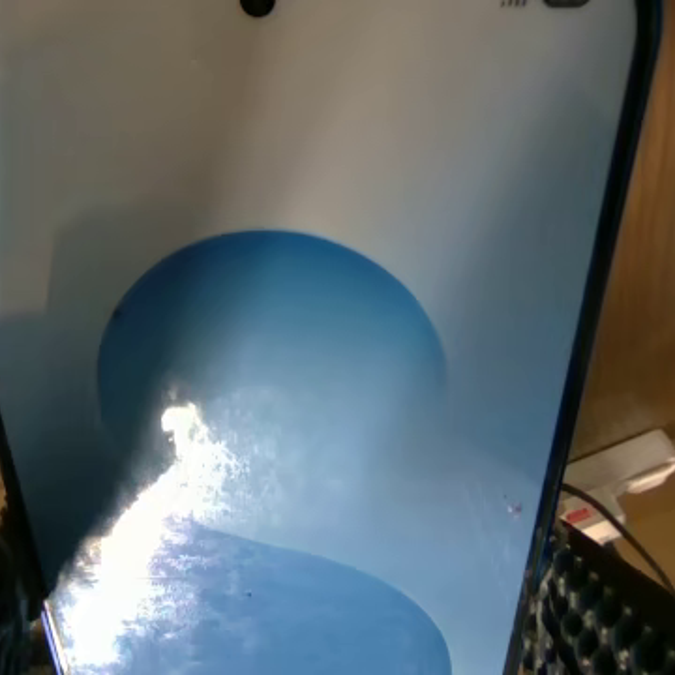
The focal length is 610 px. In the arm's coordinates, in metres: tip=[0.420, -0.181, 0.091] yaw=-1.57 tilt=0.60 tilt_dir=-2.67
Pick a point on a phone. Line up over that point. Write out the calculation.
Phone: at (274, 197)
Going straight down, the gripper lands at: (280, 554)
Offset right in the image ≈ 0.007 m
Offset up in the image ≈ 0.050 m
Image right, in the arm's axes = (cos(yaw), sin(yaw)) = (cos(-1.57), sin(-1.57)) = (0.001, -1.000)
Image up, in the arm's axes = (-sin(yaw), cos(yaw)) = (1.000, 0.001)
Move = offset right * image right + offset up * image up = 0.007 * (0.001, -1.000) + 0.050 * (1.000, 0.001) = (0.050, -0.007) m
Goal = tip + move = (0.420, -0.181) + (0.050, -0.007) = (0.470, -0.188) m
Length of the move = sqrt(0.050^2 + (-0.007)^2) = 0.050 m
Lined up before the move (within 0.02 m)? 0.050 >= 0.02, so no
